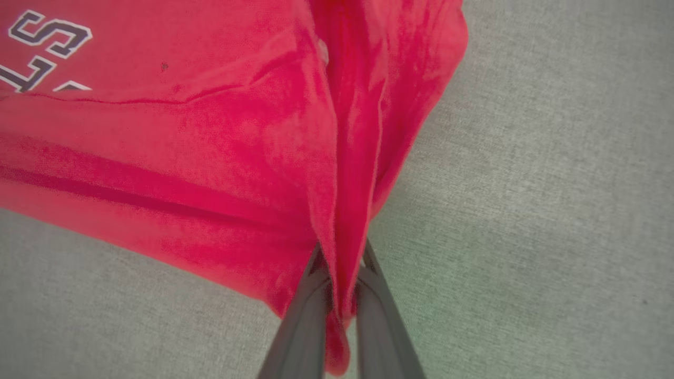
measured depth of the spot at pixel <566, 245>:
0.128m
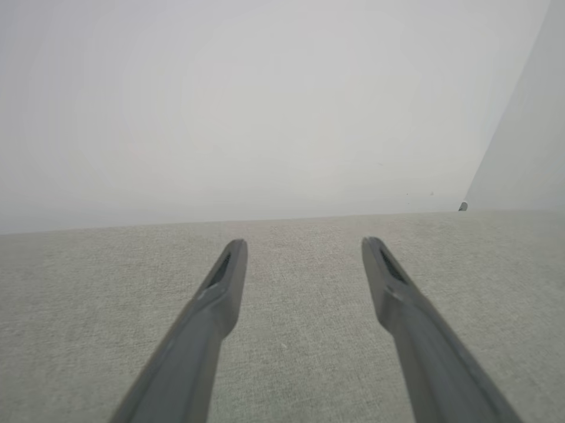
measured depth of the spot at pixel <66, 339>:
0.203m
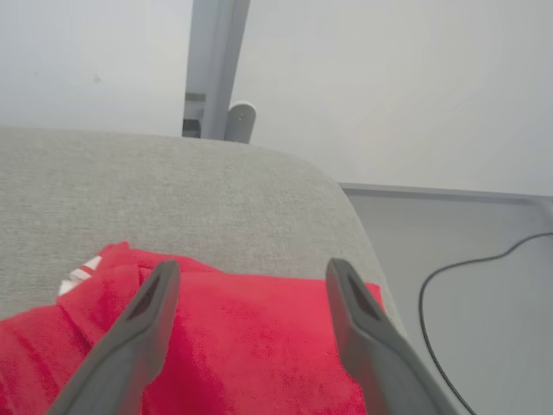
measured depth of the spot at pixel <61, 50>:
0.386m
